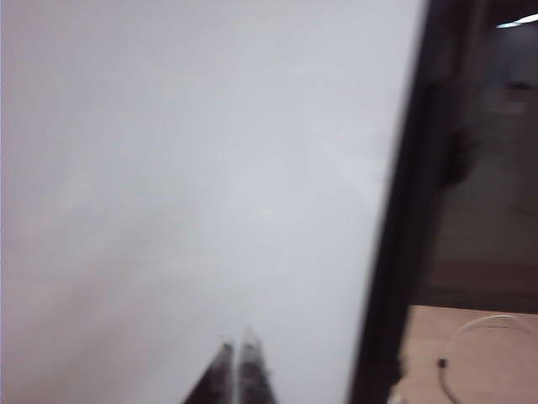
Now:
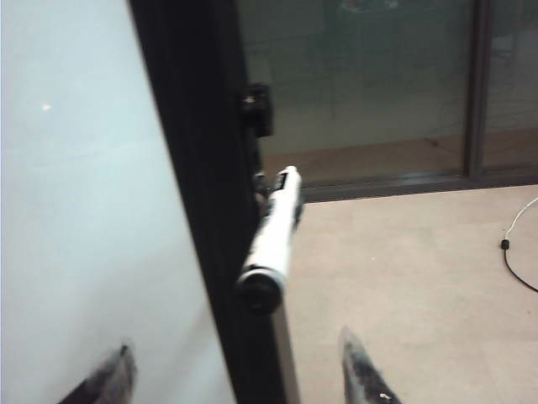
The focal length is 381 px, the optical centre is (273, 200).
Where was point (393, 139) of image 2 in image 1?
hidden
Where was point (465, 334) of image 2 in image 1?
out of view
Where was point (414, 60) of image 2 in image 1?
hidden
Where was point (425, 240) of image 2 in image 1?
hidden
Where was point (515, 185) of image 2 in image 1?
[452, 307]
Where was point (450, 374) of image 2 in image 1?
out of view
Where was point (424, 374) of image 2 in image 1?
out of view
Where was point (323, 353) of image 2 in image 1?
out of view
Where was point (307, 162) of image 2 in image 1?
hidden
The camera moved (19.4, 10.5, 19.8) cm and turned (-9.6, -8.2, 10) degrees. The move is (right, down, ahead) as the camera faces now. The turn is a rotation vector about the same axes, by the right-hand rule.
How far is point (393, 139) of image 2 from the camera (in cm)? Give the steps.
In image 1: hidden, so can't triangulate
Estimated depth: about 173.6 cm
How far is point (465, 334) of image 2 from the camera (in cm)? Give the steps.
In image 1: out of view, so can't triangulate
Estimated depth: about 105.1 cm
